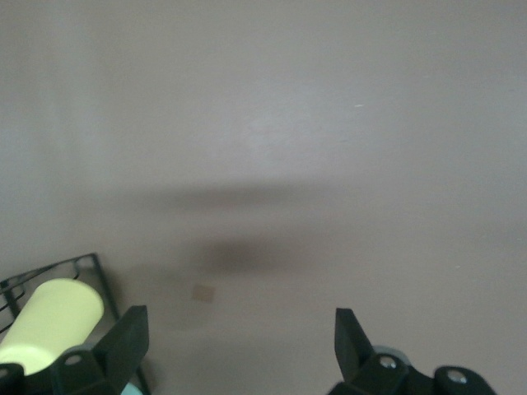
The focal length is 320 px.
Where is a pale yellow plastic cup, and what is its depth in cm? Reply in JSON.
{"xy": [62, 310], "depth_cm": 31.8}
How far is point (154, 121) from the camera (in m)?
0.407
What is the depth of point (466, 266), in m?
0.438
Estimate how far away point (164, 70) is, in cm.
40.0
